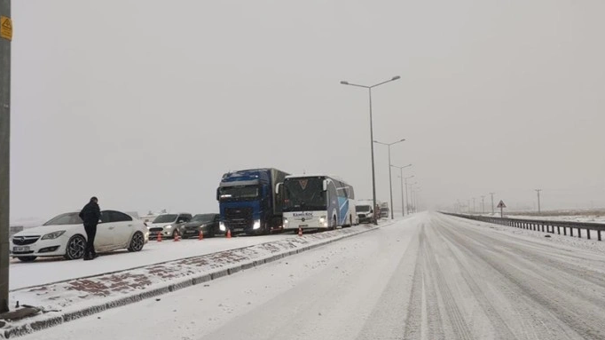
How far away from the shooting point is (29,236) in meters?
12.8

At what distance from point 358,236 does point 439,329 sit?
66.3ft

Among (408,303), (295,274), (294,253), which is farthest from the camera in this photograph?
(294,253)

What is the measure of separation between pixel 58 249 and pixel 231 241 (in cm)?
819

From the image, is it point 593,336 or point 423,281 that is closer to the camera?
point 593,336

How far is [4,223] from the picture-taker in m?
5.57

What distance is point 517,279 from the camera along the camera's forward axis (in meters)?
8.99

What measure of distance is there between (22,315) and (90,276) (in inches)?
115

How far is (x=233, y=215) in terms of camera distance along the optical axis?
2592cm

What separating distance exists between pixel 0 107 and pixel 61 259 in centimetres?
938

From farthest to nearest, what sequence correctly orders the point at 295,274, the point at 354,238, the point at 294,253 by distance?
the point at 354,238 > the point at 294,253 > the point at 295,274

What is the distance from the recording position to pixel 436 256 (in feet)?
44.1

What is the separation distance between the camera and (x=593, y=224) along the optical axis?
19.9 metres

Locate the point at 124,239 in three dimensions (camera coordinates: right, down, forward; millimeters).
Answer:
(-6198, 2410, 15314)

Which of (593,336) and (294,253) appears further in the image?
(294,253)

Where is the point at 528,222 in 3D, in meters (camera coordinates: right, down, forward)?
(16.92, 3.92, 33.27)

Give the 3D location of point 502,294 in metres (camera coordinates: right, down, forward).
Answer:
(3.34, 2.07, 7.41)

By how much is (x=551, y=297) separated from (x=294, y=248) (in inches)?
405

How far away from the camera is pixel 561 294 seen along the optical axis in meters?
7.31

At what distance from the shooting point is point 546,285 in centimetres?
820

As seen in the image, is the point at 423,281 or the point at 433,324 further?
the point at 423,281

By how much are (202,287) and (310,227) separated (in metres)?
18.1

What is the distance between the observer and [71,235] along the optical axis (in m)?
13.1
